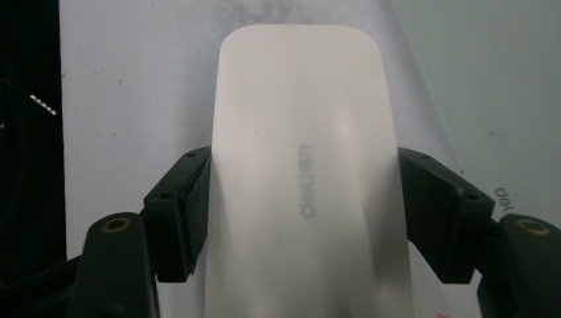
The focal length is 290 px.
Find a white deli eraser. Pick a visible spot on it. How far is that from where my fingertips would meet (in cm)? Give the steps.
Where the fingertips would meet: at (302, 175), depth ≈ 11.2 cm
White deli eraser: at (308, 253), depth ≈ 8.4 cm
Ahead = object depth - fingertip depth = 8.4 - 11.2 = -2.8 cm
Right of the fingertips ≈ 0.0 cm
Down from the fingertips ≈ 2.1 cm
Distance = sqrt(ahead^2 + right^2 + down^2) = sqrt((-2.8)^2 + 0.0^2 + 2.1^2) = 3.5 cm
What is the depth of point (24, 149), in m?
0.134
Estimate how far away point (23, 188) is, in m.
0.129
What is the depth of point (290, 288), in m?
0.082
